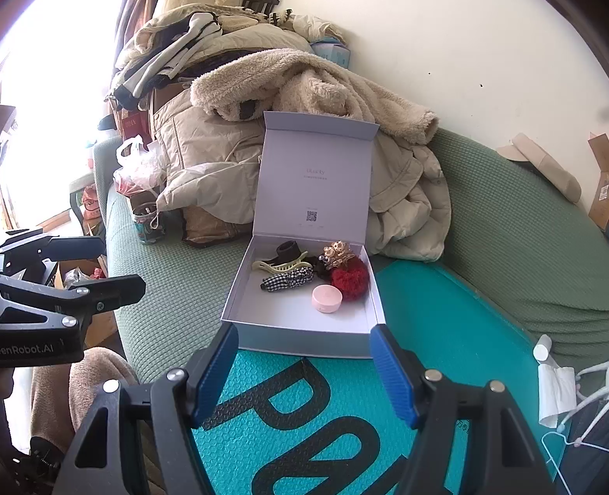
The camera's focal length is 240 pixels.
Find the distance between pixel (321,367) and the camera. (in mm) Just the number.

307

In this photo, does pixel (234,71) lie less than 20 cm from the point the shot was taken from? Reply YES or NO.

NO

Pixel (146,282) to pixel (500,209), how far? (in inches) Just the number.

31.3

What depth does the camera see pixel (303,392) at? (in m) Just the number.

0.273

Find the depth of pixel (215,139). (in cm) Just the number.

46.5

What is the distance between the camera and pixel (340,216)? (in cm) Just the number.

46.8

